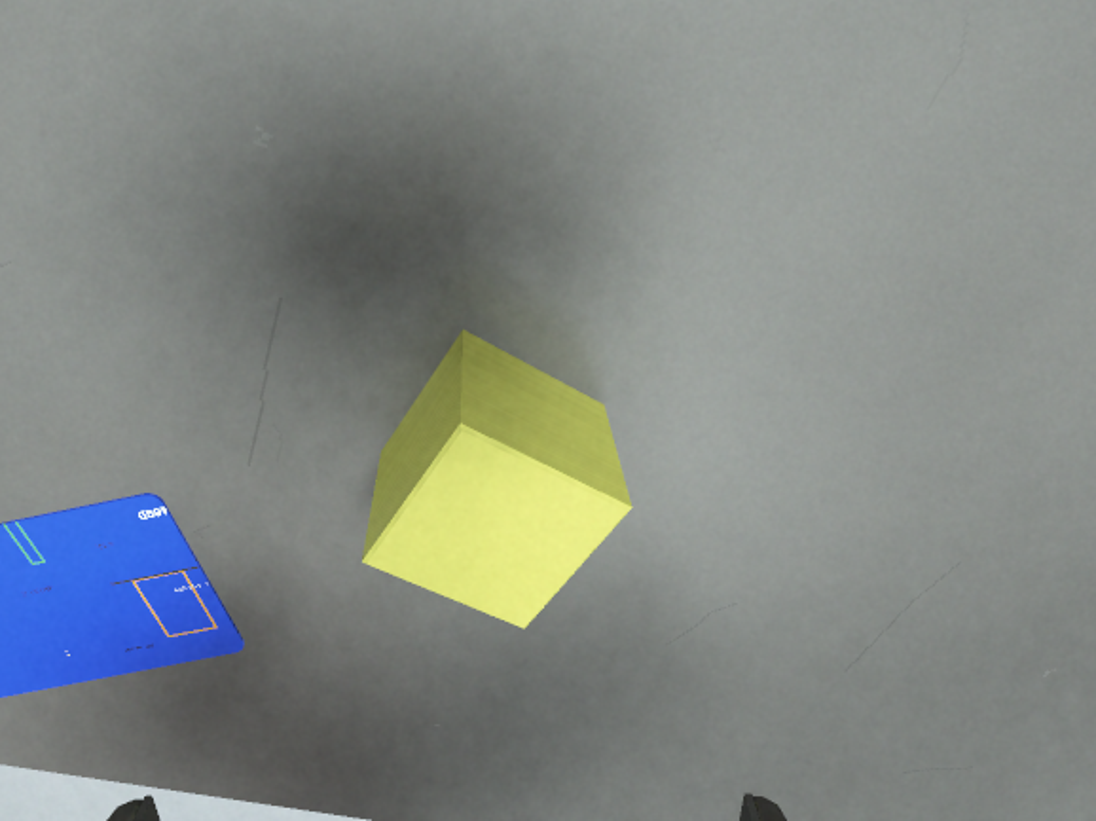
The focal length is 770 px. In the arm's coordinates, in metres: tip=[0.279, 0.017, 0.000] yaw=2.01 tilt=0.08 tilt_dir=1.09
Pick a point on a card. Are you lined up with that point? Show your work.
Card: pixel (59, 602)
Going straight down, the gripper lands at: (456, 569)
Error right in the image ≈ -0.100 m
Error up in the image ≈ -0.040 m
Image right, in the arm's axes = (cos(yaw), sin(yaw)) = (cos(2.01), sin(2.01)) = (-0.425, 0.905)
Image up, in the arm's axes = (-sin(yaw), cos(yaw)) = (-0.905, -0.425)
Move = error right × image right + error up × image up = -0.100 × (-0.425, 0.905) + (-0.040) × (-0.905, -0.425) = (0.079, -0.074) m
Target = tip + move = (0.279, 0.017) + (0.079, -0.074) = (0.358, -0.057) m
Distance to move = √(0.079² + (-0.074)²) = 0.108 m
Lined up (within 0.02 m)? 0.108 ≥ 0.02, so no
